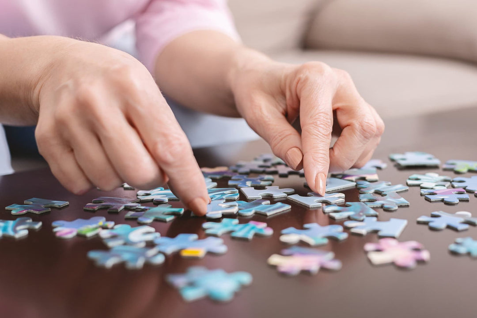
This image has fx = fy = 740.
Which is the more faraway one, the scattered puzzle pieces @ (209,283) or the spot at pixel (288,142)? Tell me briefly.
The spot at pixel (288,142), I'd say.
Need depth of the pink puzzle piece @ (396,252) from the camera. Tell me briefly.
Estimated at 26.5 cm.
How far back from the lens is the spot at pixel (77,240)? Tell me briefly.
About 28.1 cm from the camera.
